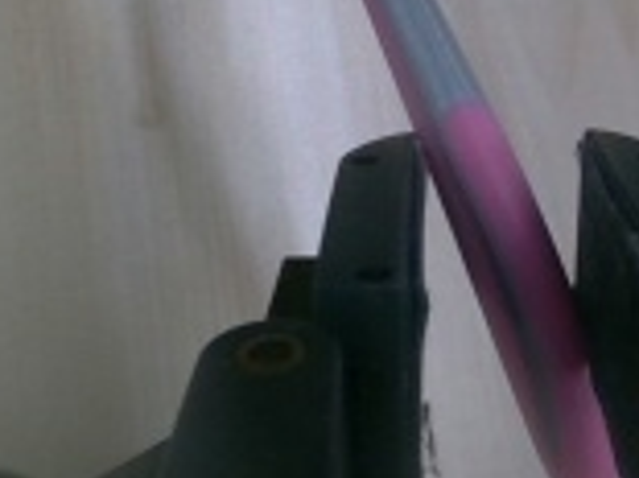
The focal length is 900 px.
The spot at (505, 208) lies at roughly 9 cm from the camera.
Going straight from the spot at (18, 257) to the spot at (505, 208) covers 10 cm.
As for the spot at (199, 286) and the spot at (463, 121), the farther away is the spot at (199, 286).
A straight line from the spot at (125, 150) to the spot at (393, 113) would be 5 cm long.
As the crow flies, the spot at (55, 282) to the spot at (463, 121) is 10 cm.
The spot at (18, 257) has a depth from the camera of 16 cm.
